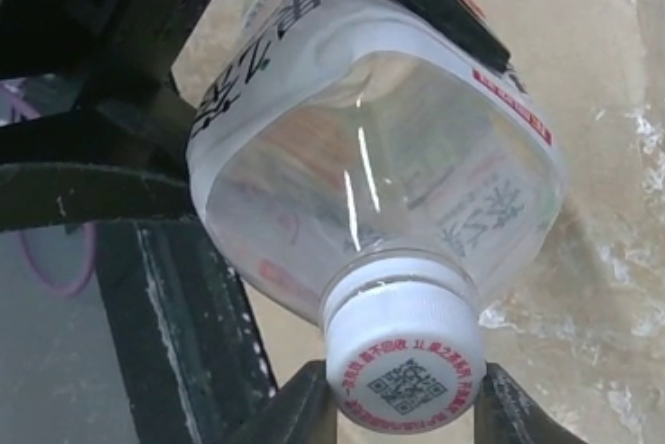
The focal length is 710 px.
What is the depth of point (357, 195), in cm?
15.1
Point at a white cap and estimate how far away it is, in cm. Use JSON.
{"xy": [402, 318], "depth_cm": 12.2}
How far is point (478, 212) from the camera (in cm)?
15.9
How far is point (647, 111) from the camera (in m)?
0.348
